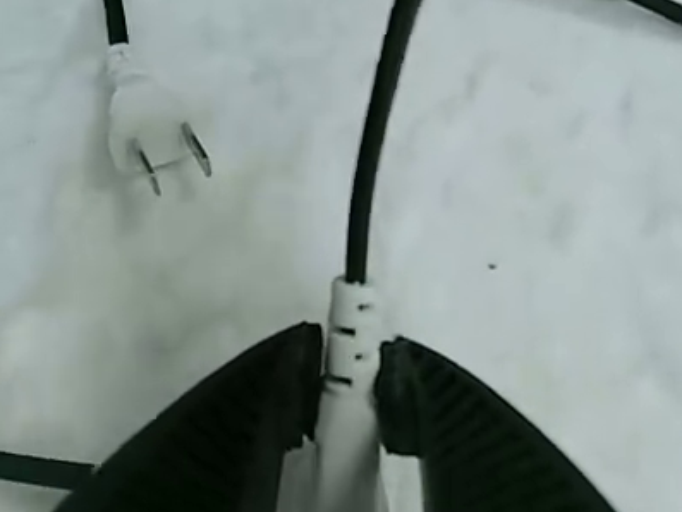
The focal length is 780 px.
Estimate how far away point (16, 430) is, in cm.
18.0
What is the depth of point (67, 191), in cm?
21.0
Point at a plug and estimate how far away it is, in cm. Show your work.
Pixel: (153, 138)
Edges: (108, 131), (182, 102)
Span in the image = sqrt((182 - 108)^2 + (131 - 102)^2) = 79 px
Real span: about 1.9 cm
Distance from the camera = focal length * real span / span in the image = 780 * 1.9 / 79 = 18.8 cm
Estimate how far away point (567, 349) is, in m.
0.169
